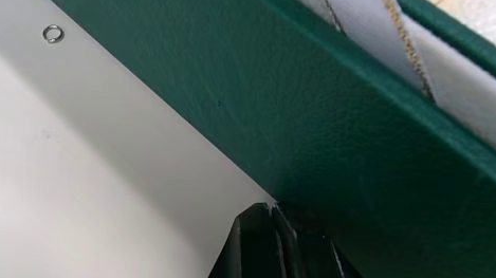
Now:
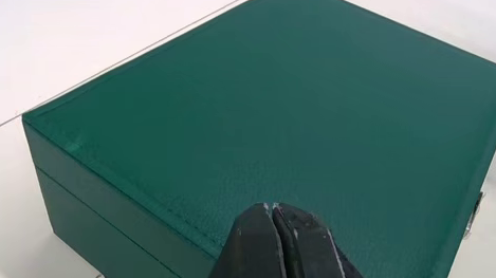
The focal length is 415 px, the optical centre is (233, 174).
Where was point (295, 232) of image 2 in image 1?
on the gripper
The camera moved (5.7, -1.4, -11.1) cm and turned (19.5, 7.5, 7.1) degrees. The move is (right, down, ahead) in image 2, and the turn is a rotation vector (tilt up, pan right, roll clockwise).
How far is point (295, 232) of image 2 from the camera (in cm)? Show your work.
In image 1: it moves with the camera, so can't triangulate
Estimated depth ~ 7.6 cm
